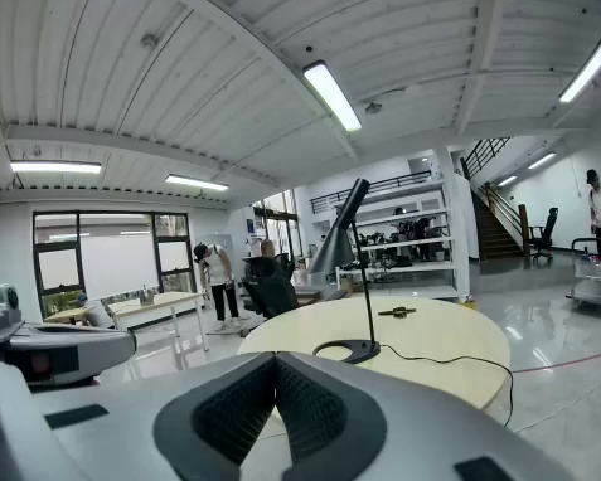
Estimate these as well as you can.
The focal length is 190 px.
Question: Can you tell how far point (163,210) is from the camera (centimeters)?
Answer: ~399.5 cm.

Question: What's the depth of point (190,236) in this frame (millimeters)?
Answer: ~4365 mm.

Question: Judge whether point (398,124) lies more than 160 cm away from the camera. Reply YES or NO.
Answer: YES.

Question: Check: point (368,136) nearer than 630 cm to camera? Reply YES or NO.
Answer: YES.

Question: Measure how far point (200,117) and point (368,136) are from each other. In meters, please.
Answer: ~2.710 m.

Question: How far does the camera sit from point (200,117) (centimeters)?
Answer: ~198.3 cm.

